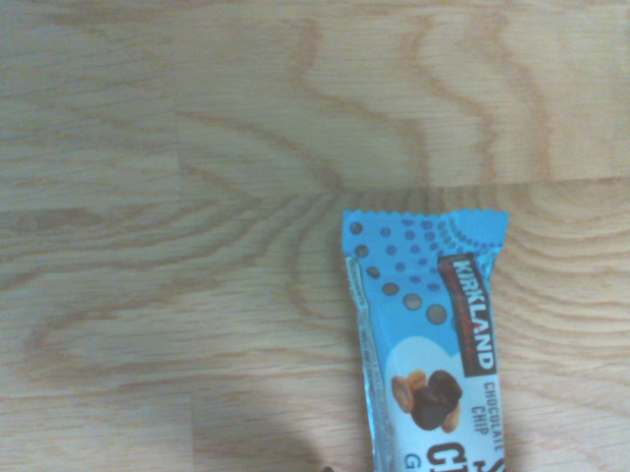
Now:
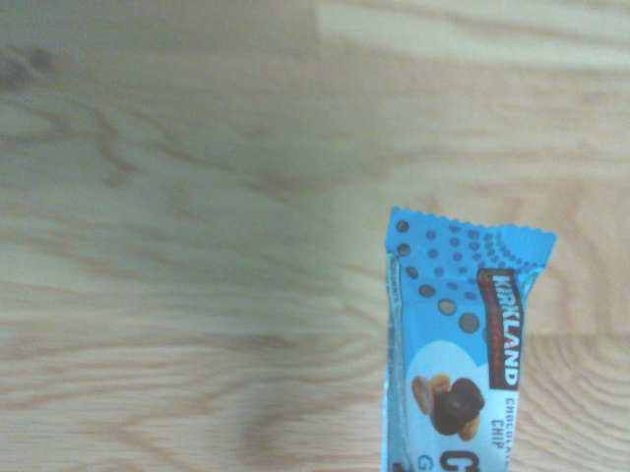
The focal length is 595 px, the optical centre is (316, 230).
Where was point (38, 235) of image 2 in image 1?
out of view
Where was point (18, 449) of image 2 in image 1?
out of view
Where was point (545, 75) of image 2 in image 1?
out of view
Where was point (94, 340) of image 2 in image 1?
out of view
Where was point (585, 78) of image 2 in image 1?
out of view
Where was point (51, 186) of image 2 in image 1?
out of view
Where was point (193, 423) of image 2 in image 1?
out of view
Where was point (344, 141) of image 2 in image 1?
out of view
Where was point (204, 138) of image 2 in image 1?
out of view
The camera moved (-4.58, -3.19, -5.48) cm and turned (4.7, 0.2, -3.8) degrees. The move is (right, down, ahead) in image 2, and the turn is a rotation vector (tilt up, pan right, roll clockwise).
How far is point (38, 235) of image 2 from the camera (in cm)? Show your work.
Match in image 1: out of view, so can't triangulate
Estimated depth ~ 20.9 cm
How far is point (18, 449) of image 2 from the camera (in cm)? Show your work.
Match in image 1: out of view, so can't triangulate
Estimated depth ~ 19.5 cm
